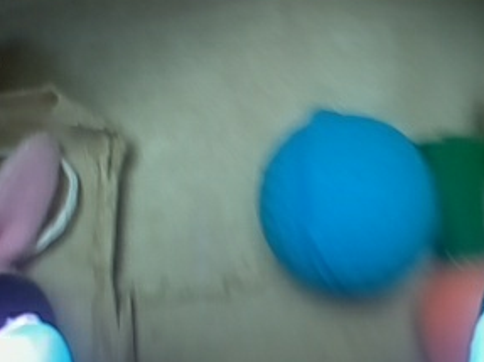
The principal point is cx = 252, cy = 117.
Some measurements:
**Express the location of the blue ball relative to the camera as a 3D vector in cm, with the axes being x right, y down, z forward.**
(2.0, 1.6, 11.3)

